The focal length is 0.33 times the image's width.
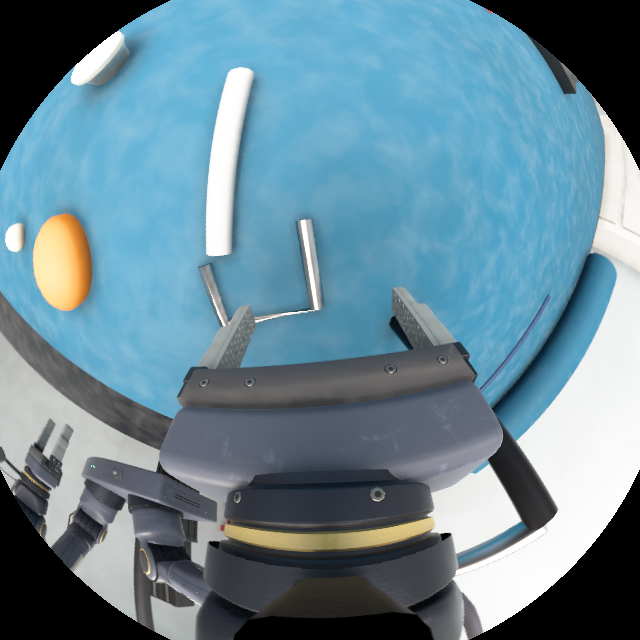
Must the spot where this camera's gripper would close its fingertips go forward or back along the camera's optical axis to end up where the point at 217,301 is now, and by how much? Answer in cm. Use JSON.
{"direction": "forward", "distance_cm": 2.7}

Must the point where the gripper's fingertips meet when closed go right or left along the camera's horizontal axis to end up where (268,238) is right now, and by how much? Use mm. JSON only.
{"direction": "left", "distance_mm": 48}

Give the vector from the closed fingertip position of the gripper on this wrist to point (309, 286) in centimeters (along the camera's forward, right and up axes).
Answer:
(4.0, -1.1, 2.2)

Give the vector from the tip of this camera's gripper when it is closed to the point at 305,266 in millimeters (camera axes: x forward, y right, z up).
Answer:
(29, -15, 39)

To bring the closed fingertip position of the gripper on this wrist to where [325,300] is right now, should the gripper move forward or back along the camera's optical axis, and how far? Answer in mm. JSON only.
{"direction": "forward", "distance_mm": 58}

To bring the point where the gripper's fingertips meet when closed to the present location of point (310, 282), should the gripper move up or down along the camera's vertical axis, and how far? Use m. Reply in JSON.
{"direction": "up", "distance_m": 0.025}

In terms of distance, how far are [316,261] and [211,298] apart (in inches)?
4.22

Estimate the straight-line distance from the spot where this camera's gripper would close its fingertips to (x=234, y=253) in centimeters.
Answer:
9.7

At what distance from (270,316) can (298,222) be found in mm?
97

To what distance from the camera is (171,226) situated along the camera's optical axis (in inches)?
6.00

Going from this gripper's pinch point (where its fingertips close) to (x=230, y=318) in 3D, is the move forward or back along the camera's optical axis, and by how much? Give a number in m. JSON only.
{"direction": "forward", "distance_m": 0.048}

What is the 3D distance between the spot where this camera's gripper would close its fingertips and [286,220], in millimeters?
85

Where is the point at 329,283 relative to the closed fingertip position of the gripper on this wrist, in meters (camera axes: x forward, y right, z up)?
(0.049, 0.008, 0.027)

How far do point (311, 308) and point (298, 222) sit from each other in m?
0.09

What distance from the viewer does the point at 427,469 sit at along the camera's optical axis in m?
0.04

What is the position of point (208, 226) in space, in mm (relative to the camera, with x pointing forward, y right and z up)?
(149, -93, 78)

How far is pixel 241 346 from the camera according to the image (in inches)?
5.31

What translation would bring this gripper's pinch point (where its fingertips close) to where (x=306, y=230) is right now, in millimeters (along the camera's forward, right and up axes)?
(10, -13, 67)

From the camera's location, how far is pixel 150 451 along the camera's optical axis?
1.32 meters

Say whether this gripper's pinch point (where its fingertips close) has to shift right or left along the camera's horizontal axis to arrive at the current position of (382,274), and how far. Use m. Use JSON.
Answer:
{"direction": "right", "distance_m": 0.066}
